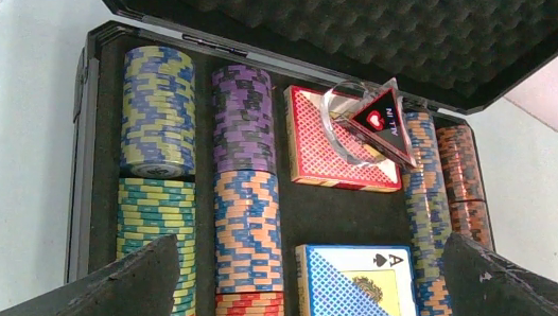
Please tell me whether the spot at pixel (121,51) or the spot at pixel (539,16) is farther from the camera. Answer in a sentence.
The more distant is the spot at pixel (539,16).
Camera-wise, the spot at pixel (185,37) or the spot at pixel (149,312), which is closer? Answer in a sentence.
The spot at pixel (149,312) is the nearer one.
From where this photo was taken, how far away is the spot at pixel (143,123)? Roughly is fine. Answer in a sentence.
It's 24 cm away.
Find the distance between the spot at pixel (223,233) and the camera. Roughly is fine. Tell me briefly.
Approximately 25 cm.
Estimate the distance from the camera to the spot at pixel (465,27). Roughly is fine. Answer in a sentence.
I'd estimate 34 cm.
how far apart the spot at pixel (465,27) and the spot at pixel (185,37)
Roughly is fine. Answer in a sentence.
The distance is about 21 cm.
